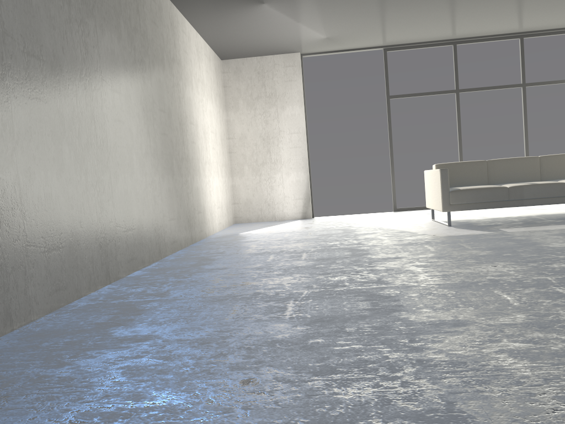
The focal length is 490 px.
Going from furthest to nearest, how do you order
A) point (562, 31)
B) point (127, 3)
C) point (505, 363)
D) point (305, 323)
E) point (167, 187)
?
point (562, 31) → point (167, 187) → point (127, 3) → point (305, 323) → point (505, 363)

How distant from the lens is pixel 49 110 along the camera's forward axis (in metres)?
2.61

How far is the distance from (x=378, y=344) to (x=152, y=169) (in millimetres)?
2945

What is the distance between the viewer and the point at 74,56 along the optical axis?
2.91 meters

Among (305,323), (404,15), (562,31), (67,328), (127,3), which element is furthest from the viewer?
(562,31)

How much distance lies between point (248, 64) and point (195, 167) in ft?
8.59

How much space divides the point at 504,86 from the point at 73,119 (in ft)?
21.1

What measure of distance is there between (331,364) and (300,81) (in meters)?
6.34

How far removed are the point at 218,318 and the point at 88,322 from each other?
0.62 meters

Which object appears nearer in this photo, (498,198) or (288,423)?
(288,423)

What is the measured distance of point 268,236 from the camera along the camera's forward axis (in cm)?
540

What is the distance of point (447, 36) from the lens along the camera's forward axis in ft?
23.2

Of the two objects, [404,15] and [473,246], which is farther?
[404,15]

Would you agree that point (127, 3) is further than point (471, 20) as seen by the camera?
No

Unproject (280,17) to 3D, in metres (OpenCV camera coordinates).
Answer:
(-0.03, -2.27, 5.72)

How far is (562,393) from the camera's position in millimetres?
1199

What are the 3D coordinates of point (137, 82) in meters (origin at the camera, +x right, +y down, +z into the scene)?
(-1.16, -1.03, 3.89)

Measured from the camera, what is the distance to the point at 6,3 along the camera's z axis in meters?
2.30

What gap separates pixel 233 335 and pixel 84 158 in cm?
168

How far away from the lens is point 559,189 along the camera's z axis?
4.85 meters

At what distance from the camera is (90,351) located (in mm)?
1810

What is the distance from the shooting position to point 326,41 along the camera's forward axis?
6867 mm

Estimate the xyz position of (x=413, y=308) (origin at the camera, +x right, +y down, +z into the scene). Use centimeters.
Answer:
(55, 41, 205)
